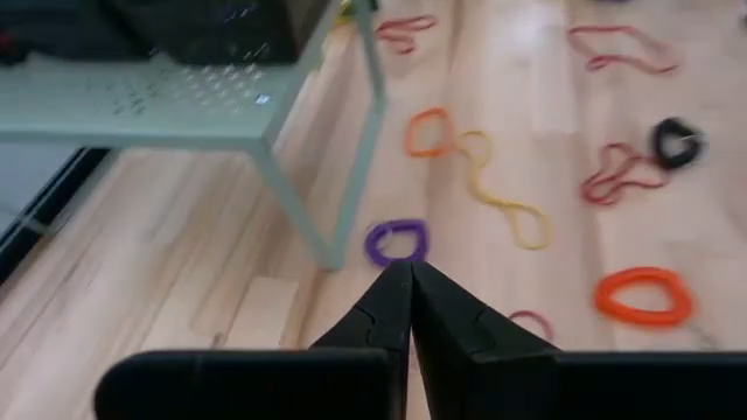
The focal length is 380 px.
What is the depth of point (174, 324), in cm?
30.8
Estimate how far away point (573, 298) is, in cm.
26.9
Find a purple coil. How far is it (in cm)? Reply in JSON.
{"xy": [397, 243], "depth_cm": 31.8}
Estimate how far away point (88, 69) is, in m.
0.260
